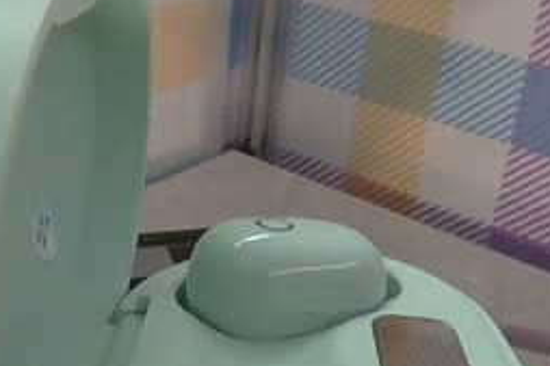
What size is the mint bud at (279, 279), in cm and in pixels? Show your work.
True size ≈ 2.0 cm
Endpoints: (187, 279), (386, 279)
Apparent size = 386 − 187 = 199 px
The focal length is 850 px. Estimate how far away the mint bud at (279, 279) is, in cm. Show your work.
Depth = focal length × true size ÷ apparent size = 850 × 2.0 ÷ 199 = 8.5 cm
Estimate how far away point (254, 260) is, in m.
0.08
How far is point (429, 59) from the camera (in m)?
0.87
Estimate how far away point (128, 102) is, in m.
0.10
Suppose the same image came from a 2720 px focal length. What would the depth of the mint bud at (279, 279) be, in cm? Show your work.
Depth = focal length × true size ÷ apparent size = 2720 × 2.0 ÷ 199 = 27.3 cm
